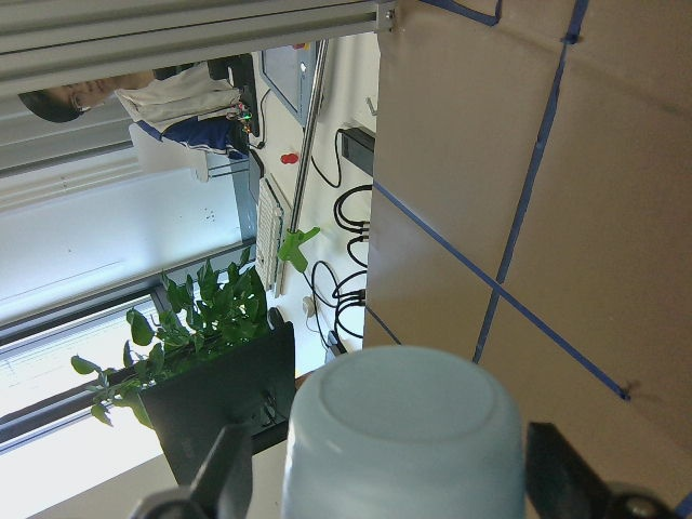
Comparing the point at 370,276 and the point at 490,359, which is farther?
the point at 370,276

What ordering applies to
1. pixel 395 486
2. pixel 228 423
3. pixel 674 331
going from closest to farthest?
pixel 395 486 < pixel 674 331 < pixel 228 423

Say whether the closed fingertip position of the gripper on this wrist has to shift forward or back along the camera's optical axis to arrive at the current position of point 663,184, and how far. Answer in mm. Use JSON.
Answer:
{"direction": "forward", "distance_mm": 186}

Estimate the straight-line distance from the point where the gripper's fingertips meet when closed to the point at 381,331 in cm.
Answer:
66.7

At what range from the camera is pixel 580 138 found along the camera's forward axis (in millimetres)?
391

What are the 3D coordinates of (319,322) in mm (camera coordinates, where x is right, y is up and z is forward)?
(-74, -163, 1294)

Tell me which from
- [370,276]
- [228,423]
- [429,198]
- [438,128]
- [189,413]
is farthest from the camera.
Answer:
[228,423]

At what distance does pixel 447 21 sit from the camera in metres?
0.467

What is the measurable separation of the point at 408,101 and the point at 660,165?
284 mm

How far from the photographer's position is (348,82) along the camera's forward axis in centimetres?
78.9

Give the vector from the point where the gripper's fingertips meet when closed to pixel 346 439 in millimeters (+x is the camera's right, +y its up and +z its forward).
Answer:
(-12, 14, -40)

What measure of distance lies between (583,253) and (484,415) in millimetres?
346

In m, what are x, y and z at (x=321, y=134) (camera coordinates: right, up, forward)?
(-0.049, 0.231, 0.931)

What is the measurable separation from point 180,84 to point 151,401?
0.898 metres

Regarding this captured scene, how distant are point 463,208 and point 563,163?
140 millimetres

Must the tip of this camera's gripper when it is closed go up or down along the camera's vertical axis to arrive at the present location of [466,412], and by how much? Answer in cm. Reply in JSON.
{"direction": "up", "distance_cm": 2.0}

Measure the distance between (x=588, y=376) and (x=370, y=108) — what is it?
0.487 m

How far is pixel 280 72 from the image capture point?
935 mm

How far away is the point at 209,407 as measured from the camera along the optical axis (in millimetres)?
1041

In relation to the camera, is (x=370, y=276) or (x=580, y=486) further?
(x=370, y=276)

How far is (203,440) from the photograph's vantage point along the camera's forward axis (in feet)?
3.631

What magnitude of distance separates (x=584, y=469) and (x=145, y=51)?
42.9cm

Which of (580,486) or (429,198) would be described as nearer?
(580,486)

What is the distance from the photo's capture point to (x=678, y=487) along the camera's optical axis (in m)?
0.421

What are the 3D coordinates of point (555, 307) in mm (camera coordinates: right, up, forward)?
(195, -45, 473)

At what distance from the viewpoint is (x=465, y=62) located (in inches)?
18.36

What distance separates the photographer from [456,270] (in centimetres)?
58.9
